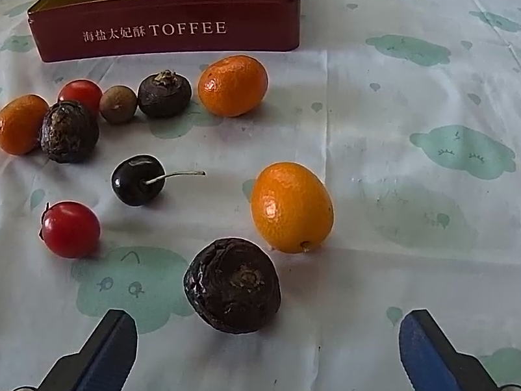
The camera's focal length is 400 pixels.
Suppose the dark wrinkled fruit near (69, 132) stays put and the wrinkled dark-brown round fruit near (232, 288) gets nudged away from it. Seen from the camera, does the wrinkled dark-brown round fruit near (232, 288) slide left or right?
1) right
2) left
1)
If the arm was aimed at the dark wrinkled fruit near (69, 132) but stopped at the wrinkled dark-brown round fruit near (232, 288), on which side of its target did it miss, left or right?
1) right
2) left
1)
